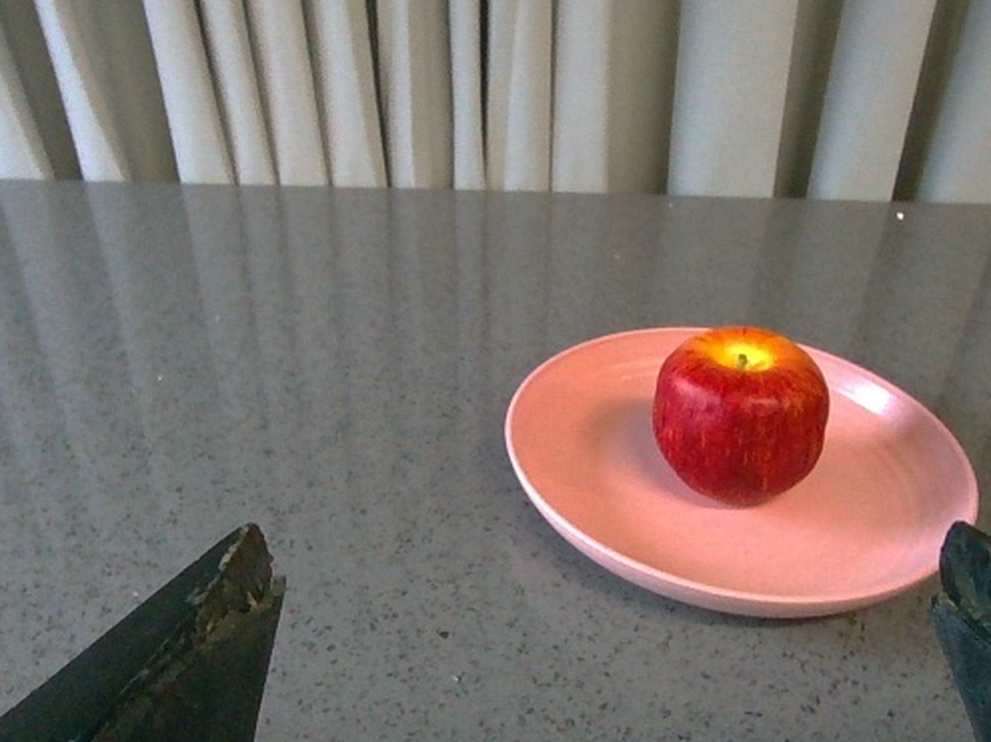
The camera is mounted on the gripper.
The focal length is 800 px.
For the slowest grab of the apple, should the gripper parked at the left or right edge of the picture be used?
Answer:
left
Ignoring the half of the frame that the apple is in, which half remains to look at, right or left?
Answer:
left
